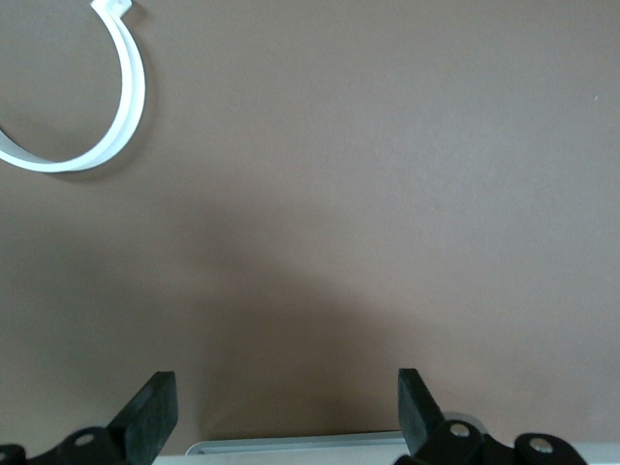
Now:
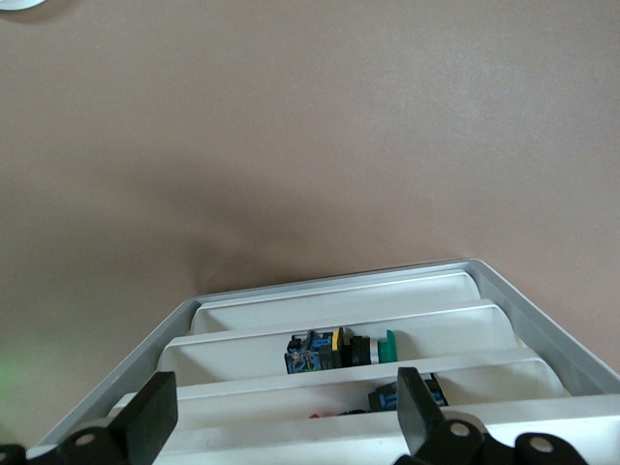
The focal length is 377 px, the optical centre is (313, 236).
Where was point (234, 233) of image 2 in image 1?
[244, 388]
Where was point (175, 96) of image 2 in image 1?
[205, 263]
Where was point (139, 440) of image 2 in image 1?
on the gripper
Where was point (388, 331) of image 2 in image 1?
out of view
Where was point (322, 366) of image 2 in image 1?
out of view
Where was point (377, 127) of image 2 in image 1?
[388, 313]
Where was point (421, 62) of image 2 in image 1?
[433, 265]
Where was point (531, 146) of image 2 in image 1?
[519, 343]
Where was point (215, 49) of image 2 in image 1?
[249, 229]
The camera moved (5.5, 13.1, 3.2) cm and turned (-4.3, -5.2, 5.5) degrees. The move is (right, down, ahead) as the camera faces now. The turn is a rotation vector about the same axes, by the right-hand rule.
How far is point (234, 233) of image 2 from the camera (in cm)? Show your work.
Match in image 1: (244, 388)
Lens distortion: small
Without the rotation = (244, 388) rotated by (4.3, 5.2, -5.5) degrees = (293, 359)
Shift in y = 359 − 233 = 126 px
Pixels from centre = 359 − 236 = 123 px
Depth = (focal length × move down − pixels from centre × move ahead) ÷ shift = (377 × 13.1 − 123 × 3.2) ÷ 126 = (4938.7 − 393.6) ÷ 126 = 4545.1 ÷ 126 = 36.1 cm
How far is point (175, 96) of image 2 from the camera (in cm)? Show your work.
Match in image 1: (205, 263)
Lens distortion: small
Without the rotation = (205, 263) rotated by (4.3, 5.2, -5.5) degrees = (243, 243)
Shift in y = 243 − 96 = 147 px
Pixels from centre = 243 − 236 = 7 px
Depth = (focal length × move down − pixels from centre × move ahead) ÷ shift = (377 × 13.1 − 7 × 3.2) ÷ 147 = (4938.7 − 22.4) ÷ 147 = 4916.3 ÷ 147 = 33.4 cm
